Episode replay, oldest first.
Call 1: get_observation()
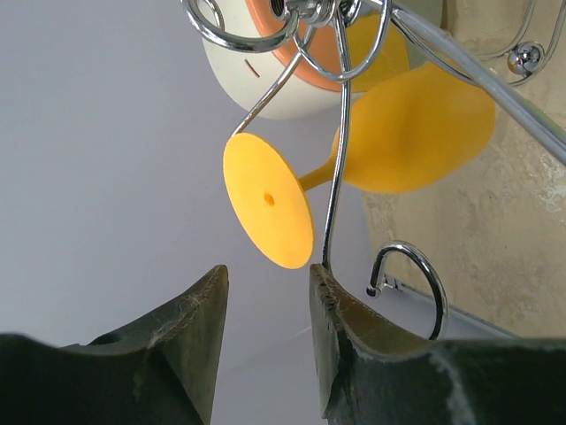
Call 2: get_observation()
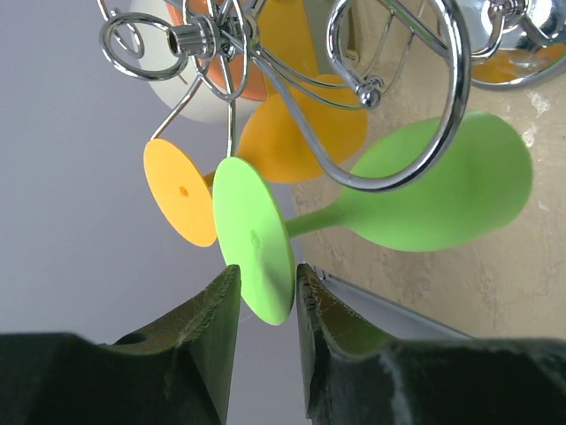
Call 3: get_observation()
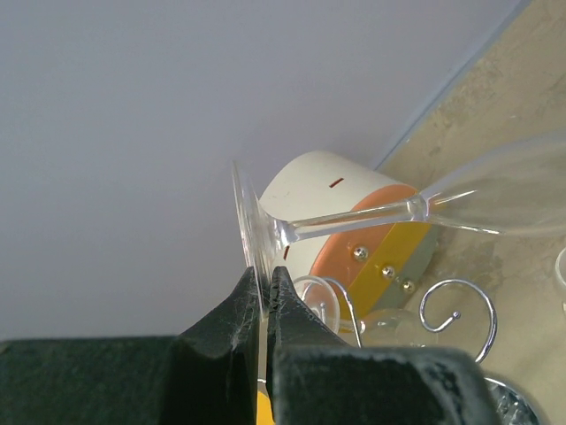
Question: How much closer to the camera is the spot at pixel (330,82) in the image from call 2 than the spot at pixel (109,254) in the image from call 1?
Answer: 23.6 cm

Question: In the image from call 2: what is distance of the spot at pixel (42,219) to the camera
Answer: 51.0 cm

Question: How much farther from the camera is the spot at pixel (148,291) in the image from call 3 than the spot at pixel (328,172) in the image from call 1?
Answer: 46.6 cm

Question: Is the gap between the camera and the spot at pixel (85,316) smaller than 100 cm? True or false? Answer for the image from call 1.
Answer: True

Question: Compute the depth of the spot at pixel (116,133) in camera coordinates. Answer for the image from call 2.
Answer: 54.7 cm

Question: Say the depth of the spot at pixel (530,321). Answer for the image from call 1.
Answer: 45.5 cm

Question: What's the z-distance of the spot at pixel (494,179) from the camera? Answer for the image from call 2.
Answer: 15.7 cm

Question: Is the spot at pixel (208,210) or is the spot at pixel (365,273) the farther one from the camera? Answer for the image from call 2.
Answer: The spot at pixel (365,273)

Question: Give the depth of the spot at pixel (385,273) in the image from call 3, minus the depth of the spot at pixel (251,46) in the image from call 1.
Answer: 36.9 cm

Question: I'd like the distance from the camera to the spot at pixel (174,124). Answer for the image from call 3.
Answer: 51.6 cm

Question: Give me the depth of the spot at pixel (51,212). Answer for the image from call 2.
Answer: 51.5 cm

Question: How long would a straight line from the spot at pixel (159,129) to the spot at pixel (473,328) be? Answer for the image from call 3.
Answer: 55.0 cm

